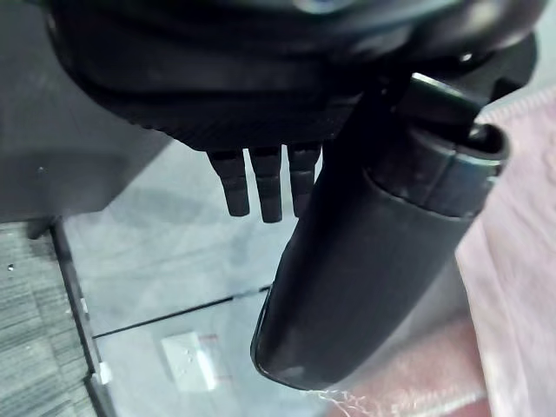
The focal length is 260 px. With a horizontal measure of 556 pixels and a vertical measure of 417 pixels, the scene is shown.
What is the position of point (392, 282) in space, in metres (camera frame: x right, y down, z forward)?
(0.024, 0.015, 0.062)

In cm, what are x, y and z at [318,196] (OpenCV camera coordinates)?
(0.7, -0.5, 6.2)

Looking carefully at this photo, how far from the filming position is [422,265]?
6.0cm

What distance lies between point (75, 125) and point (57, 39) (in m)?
0.29

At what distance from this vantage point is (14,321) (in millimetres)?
557

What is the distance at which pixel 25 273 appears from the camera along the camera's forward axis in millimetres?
599

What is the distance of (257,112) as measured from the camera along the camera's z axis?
63 millimetres

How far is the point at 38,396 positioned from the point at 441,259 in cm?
84.0

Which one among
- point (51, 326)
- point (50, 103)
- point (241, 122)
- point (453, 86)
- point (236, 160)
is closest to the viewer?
point (453, 86)

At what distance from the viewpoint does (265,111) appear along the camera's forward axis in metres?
0.06

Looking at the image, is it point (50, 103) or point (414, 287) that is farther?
point (50, 103)

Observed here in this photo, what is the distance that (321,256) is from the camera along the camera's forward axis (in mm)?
63

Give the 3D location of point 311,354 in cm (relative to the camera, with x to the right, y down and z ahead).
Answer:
(0.6, 4.1, 8.0)

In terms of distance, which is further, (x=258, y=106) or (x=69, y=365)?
(x=69, y=365)

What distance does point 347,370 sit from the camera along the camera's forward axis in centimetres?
8.5

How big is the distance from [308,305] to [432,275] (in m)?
0.03

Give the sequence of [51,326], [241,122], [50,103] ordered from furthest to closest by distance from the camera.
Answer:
[51,326] > [50,103] > [241,122]

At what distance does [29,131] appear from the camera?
252 mm

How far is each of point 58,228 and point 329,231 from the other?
0.83 meters

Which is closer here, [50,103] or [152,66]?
[152,66]

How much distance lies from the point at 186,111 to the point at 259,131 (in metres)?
0.02

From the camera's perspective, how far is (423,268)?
6.1 cm

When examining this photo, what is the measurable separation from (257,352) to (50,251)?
2.650ft
